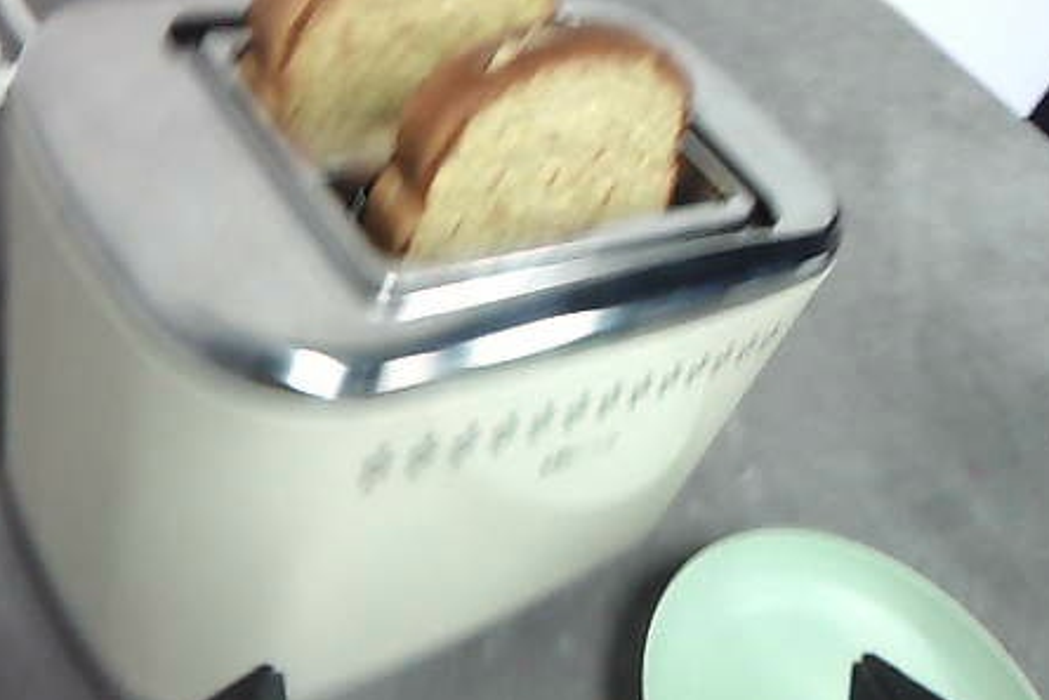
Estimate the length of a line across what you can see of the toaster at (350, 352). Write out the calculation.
Real size ≈ 25.0 cm
Edges: (5, 352), (769, 352)
Apparent size = 769 − 5 = 764 px
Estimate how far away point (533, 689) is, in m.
0.426
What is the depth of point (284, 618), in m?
0.311
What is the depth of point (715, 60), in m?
0.889
